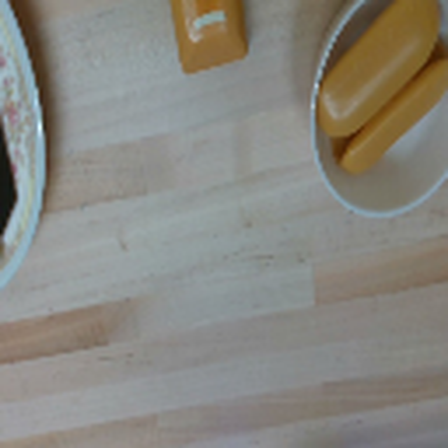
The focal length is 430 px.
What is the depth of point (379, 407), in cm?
43.0
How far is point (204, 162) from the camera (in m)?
0.339
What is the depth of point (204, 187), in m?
0.346
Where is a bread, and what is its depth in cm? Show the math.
Pixel: (208, 29)
Opposite edges: (175, 37), (244, 30)
Size in pixels = sqrt((244 - 175)**2 + (37 - 30)**2) = 69 px
Actual size ~ 4.6 cm
Depth = focal length * actual size / size in pixels = 430 * 4.6 / 69 = 28.7 cm
